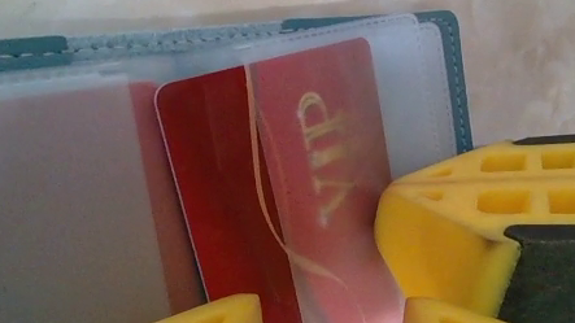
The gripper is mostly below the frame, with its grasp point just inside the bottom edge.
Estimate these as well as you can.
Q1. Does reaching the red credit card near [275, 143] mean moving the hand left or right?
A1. left

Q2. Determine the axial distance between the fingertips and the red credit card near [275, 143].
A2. about 0.9 inches

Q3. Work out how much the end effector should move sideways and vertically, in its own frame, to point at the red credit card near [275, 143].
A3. 0.5 inches to the left, 1.0 inches up

